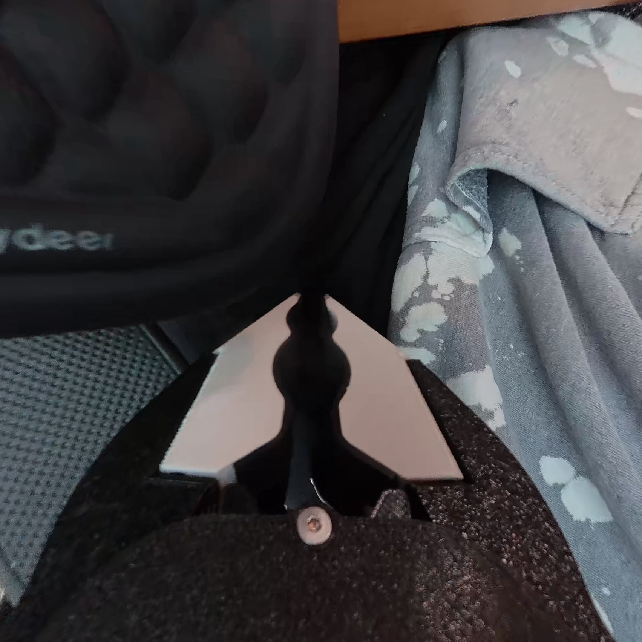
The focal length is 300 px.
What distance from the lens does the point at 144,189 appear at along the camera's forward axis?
0.173 ft

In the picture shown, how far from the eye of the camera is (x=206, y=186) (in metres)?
0.058

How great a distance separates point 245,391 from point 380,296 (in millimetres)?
96

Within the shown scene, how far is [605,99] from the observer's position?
0.152 meters

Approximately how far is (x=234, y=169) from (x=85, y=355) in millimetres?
98

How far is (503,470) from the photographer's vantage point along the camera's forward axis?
65 millimetres

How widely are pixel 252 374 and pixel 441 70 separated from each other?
0.600ft

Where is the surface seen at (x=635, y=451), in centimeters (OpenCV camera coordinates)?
(11.3, 4.8, 11.3)

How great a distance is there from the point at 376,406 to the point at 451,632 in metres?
0.044

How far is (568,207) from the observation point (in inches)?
5.00

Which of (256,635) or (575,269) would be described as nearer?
(256,635)

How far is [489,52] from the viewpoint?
0.149m

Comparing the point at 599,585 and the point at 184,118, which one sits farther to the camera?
the point at 599,585

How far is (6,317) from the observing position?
0.049m

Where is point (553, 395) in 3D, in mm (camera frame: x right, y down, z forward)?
(95, 31, 127)

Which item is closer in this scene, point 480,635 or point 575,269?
point 480,635

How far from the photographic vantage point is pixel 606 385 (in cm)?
11.7

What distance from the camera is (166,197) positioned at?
5.5 centimetres

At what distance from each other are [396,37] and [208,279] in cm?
16.8

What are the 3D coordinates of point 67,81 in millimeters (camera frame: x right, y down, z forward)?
(-39, -36, 46)

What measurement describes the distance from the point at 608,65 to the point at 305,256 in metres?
0.187
